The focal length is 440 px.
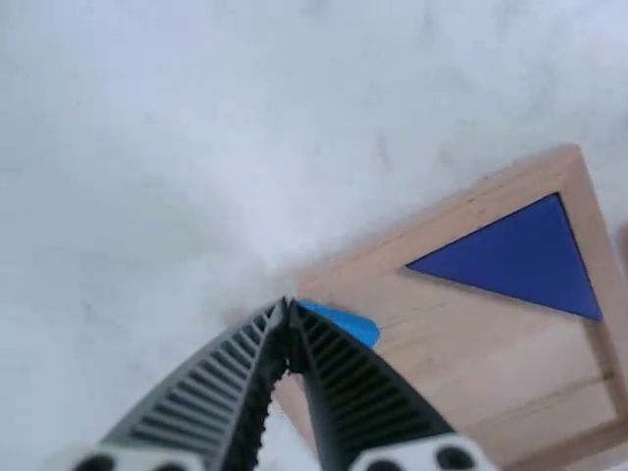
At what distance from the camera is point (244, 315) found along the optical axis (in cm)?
15.0

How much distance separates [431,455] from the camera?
0.074m

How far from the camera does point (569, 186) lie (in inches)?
4.91

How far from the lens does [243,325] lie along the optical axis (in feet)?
0.369

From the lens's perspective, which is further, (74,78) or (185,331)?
(185,331)

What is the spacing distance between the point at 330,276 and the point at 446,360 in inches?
2.11

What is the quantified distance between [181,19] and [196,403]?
0.098 m

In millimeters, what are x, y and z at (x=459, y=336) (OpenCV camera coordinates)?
(49, 33, 150)

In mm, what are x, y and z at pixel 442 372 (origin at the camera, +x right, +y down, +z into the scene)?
(45, 47, 155)

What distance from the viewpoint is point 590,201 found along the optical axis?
126 mm

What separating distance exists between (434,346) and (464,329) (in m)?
0.012

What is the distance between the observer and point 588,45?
0.119 m

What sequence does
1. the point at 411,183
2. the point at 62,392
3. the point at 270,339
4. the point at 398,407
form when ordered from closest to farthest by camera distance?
the point at 398,407 → the point at 270,339 → the point at 411,183 → the point at 62,392

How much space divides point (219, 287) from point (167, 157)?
0.146 feet

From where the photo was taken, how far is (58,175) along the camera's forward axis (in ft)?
0.445

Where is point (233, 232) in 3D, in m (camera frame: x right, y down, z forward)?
(-0.026, -0.002, 0.140)

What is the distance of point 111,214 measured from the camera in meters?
0.139

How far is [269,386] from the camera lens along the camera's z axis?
105 mm

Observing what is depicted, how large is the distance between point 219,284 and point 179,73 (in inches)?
2.58

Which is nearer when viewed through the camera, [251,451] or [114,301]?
[251,451]

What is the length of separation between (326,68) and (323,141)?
2.0cm

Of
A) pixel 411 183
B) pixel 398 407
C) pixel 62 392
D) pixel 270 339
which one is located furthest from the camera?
pixel 62 392
